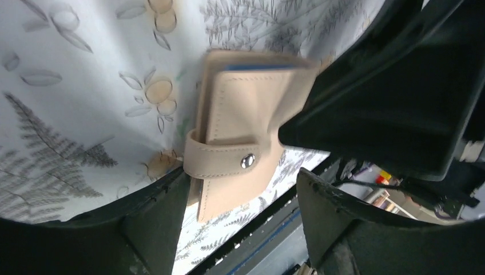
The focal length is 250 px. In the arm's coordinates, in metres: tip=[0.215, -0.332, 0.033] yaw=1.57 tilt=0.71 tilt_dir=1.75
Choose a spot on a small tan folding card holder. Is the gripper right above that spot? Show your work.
Small tan folding card holder: at (253, 97)
Going straight down, the gripper lands at: (238, 169)
Gap right in the image ≈ 0.018 m
Gap up in the image ≈ 0.041 m
Image right, in the arm's axes = (cos(yaw), sin(yaw)) = (cos(1.57), sin(1.57)) = (0.001, 1.000)
Image up, in the arm's axes = (-sin(yaw), cos(yaw)) = (-1.000, 0.001)
Move = gap right × image right + gap up × image up = 0.018 × (0.001, 1.000) + 0.041 × (-1.000, 0.001) = (-0.041, 0.018) m
Goal = tip + move = (0.215, -0.332) + (-0.041, 0.018) = (0.174, -0.314) m
Distance to move = √((-0.041)² + 0.018²) = 0.045 m
Lined up (within 0.02 m)? 0.045 ≥ 0.02, so no
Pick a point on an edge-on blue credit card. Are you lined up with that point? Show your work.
Edge-on blue credit card: at (231, 67)
Going straight down, the gripper lands at: (238, 169)
Gap right in the image ≈ 0.009 m (as if seen from straight overhead; perspective puts the point's pixel left of the landing spot)
Gap up in the image ≈ 0.058 m
Image right, in the arm's axes = (cos(yaw), sin(yaw)) = (cos(1.57), sin(1.57)) = (0.001, 1.000)
Image up, in the arm's axes = (-sin(yaw), cos(yaw)) = (-1.000, 0.001)
Move = gap right × image right + gap up × image up = 0.009 × (0.001, 1.000) + 0.058 × (-1.000, 0.001) = (-0.058, 0.009) m
Goal = tip + move = (0.215, -0.332) + (-0.058, 0.009) = (0.157, -0.323) m
Distance to move = √((-0.058)² + 0.009²) = 0.059 m
Lined up (within 0.02 m)? 0.059 ≥ 0.02, so no
